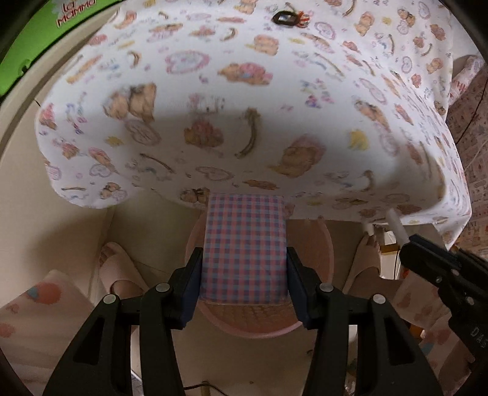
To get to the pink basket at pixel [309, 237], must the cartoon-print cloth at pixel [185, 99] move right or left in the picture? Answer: Right.
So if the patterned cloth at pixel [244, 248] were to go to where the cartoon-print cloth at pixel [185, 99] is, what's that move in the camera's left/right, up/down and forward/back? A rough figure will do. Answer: 31 millimetres left; 80 millimetres up; 22 millimetres back.
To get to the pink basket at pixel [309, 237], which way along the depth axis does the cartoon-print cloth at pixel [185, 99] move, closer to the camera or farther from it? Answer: Farther.
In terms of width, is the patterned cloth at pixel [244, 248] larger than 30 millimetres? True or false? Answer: True.
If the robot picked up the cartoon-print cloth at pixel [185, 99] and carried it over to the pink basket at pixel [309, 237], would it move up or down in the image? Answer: Down.
